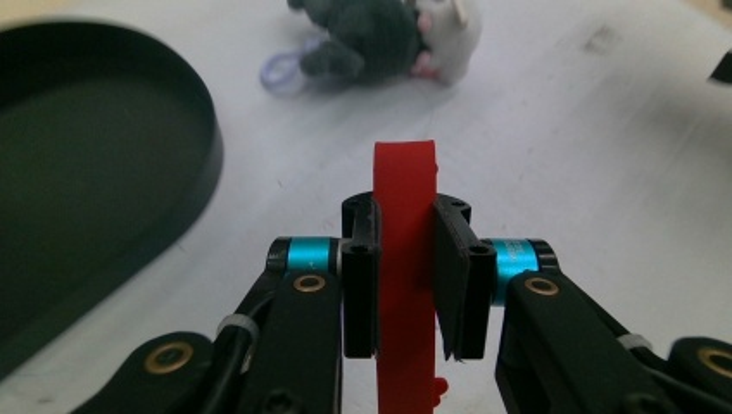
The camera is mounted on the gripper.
Input: How far back from the lens is the red strap @ (403, 259), in millimeters?
Output: 96 mm
Input: I'd like the distance from the camera to point (318, 123). Measure in millimeters.
Output: 250 mm
Input: Find which of point (396, 283) and point (228, 42) lies farther from the camera.
Output: point (228, 42)
Input: Could you tell me how far apart the red strap @ (403, 259) and point (183, 230) really are, in millimeters?
Output: 151 mm
Input: which one is more distant point (183, 230) or point (598, 137)
Output: point (598, 137)
Input: For point (712, 85) and point (570, 283), how much farther from the camera is the first, in millimeters?
Output: 270 mm
